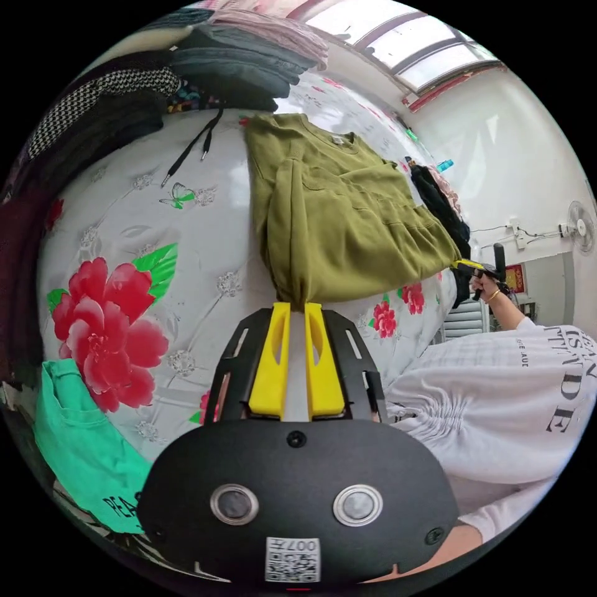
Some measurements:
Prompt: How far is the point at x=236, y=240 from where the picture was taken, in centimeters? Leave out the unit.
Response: 24.9

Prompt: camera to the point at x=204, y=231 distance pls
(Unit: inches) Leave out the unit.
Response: 8.9

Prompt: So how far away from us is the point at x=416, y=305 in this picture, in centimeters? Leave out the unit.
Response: 46.4

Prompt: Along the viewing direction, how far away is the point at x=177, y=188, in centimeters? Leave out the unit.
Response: 20.8

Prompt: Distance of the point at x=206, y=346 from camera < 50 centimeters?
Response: Yes.

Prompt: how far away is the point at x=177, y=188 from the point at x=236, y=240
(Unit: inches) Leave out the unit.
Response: 5.7

